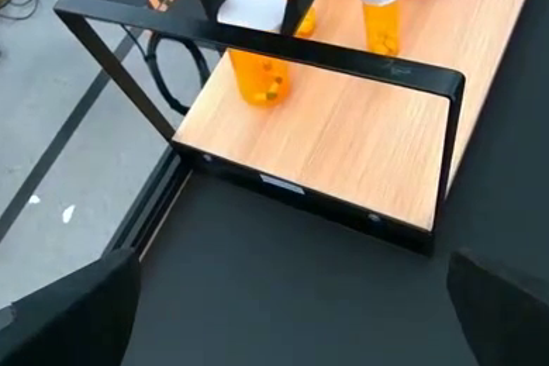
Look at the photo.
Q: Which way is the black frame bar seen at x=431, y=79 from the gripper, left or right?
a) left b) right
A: b
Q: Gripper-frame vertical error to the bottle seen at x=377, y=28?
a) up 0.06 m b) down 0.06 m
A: a
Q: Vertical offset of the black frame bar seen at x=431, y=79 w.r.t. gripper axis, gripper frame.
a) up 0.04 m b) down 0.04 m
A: a
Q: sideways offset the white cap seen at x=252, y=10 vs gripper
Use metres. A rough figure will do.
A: left 0.01 m
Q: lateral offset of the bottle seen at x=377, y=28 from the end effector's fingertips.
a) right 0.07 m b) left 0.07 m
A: a
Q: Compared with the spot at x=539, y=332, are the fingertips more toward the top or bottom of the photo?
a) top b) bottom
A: a
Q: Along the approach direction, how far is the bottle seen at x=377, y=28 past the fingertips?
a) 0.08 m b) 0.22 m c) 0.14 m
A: b
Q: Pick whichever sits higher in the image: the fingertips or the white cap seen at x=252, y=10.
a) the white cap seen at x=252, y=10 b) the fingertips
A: a
